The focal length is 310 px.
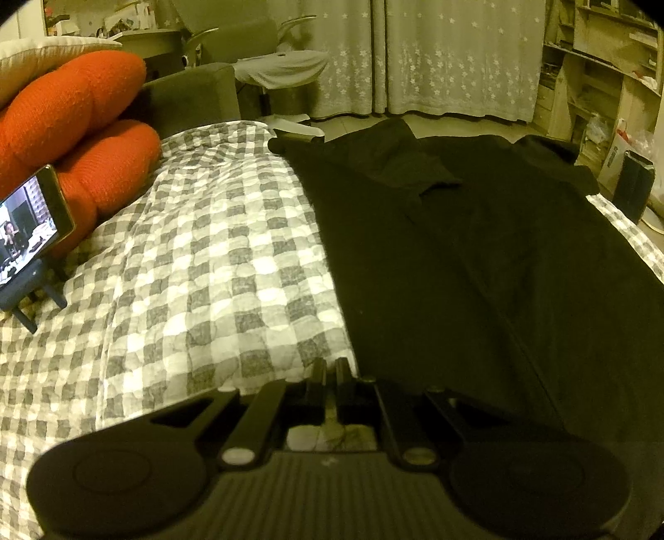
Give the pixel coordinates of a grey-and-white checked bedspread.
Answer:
(199, 258)

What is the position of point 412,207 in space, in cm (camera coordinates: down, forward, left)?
(-7.5, 25.7, -7.3)

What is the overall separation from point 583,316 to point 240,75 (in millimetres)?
1260

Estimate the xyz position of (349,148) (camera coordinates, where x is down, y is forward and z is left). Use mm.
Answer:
(-169, 335, -25)

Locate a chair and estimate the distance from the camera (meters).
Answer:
[274,71], 0.969 meters

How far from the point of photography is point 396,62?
138.1 cm

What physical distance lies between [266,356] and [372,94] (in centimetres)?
186.3

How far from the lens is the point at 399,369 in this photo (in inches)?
6.48

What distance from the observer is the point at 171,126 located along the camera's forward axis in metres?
0.471

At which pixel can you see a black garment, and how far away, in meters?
(477, 258), 0.220 meters

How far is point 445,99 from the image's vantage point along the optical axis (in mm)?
1546

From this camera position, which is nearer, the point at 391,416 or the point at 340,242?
the point at 391,416

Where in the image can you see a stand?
(28, 282)

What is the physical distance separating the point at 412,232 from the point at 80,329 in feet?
0.992

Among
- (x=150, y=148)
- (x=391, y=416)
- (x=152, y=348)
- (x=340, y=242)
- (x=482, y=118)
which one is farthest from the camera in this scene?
(x=482, y=118)

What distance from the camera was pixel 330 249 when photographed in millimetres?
231

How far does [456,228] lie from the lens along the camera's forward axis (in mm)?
244

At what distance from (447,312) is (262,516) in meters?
0.169

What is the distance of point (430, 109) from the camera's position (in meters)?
1.596

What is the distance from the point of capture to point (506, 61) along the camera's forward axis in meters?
1.326

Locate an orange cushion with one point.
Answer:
(75, 137)

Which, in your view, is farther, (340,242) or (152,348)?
(340,242)
